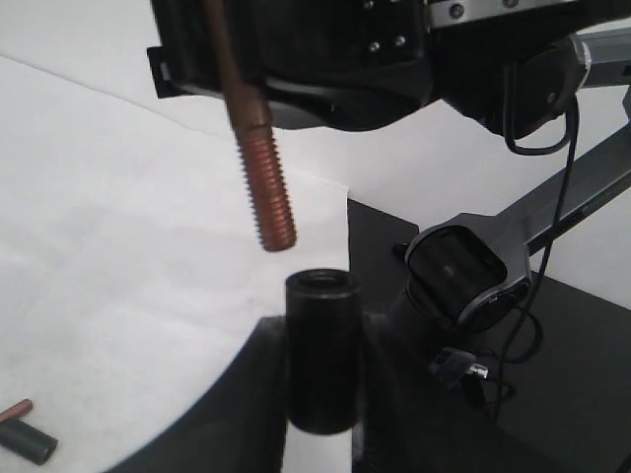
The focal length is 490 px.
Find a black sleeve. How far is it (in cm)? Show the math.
Position in the image: (322, 349)
Edges: (323, 268), (323, 435)
Size in the image = 435 - 268 = 167 px
Real size ≈ 3.5 cm
Distance = focal length × real size / size in the image = 490 × 3.5 / 167 = 10.3 cm
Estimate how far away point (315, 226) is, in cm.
65.3
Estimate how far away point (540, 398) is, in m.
0.56
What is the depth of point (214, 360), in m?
0.43
